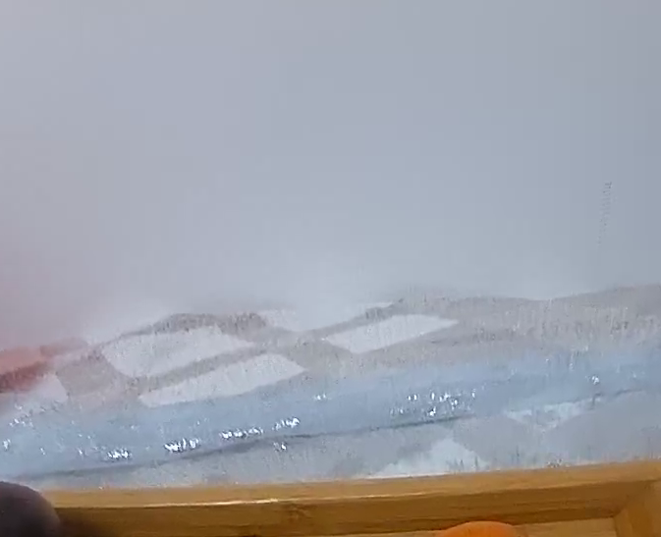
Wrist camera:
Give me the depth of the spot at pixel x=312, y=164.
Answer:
0.584 metres
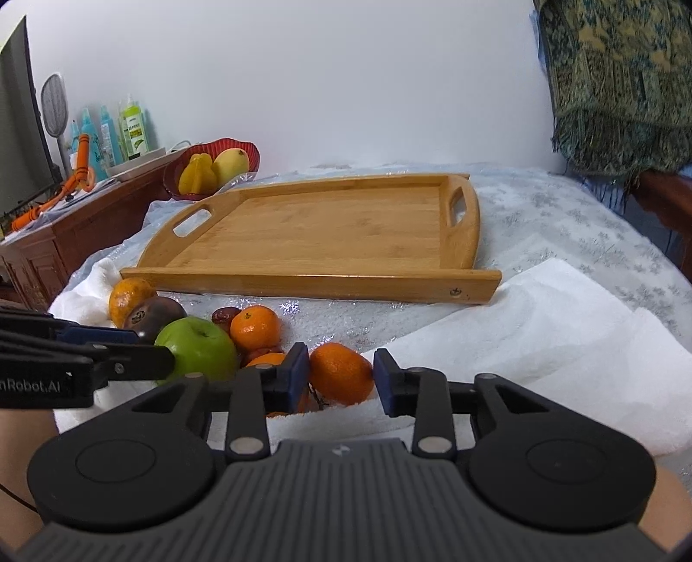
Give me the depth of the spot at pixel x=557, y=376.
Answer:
0.142 metres
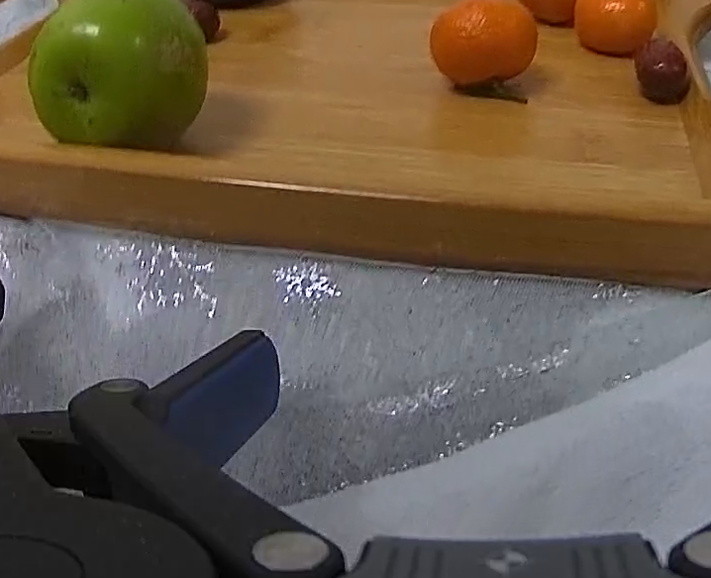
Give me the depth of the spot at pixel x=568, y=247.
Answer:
0.184 metres
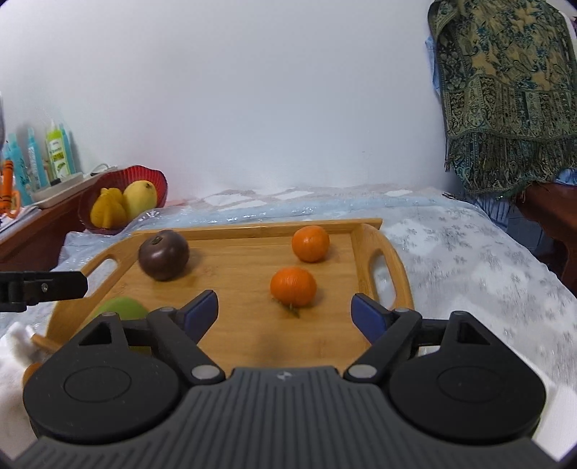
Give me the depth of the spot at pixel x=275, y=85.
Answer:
0.599 metres
